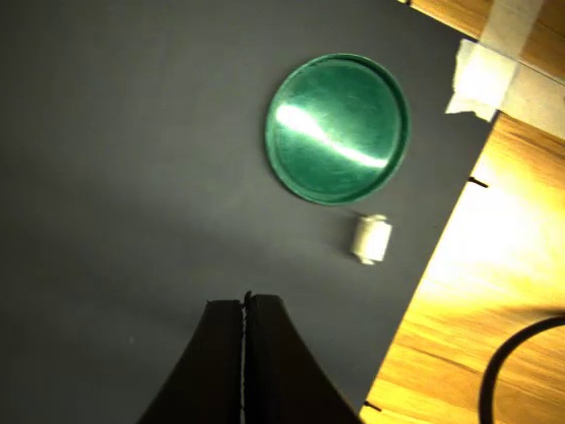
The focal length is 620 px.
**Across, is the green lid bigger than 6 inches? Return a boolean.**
false

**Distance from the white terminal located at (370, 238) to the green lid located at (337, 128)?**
2.4 inches

